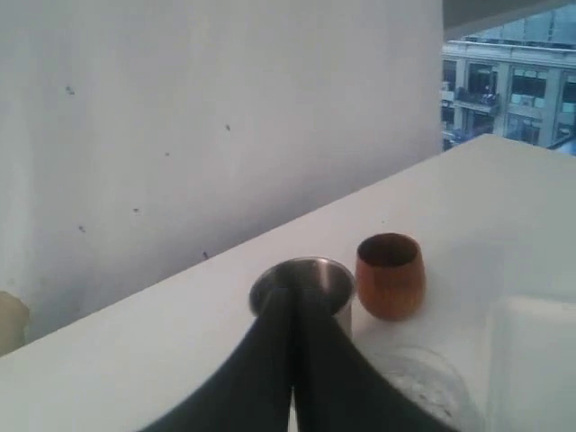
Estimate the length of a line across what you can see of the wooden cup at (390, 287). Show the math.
Actual span ≈ 9.5 cm
Endpoints: (386, 233), (394, 320)
Span in the image = √((394 − 386)² + (320 − 233)²) = 87 px
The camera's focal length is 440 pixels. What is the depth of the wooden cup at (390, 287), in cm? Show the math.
Distance = focal length × actual span ÷ span in the image = 440 × 9.5 ÷ 87 = 48.0 cm
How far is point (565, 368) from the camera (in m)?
0.413
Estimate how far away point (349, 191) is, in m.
0.826
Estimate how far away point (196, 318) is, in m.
0.572
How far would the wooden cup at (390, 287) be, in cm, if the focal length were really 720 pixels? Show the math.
Distance = focal length × actual span ÷ span in the image = 720 × 9.5 ÷ 87 = 78.6 cm
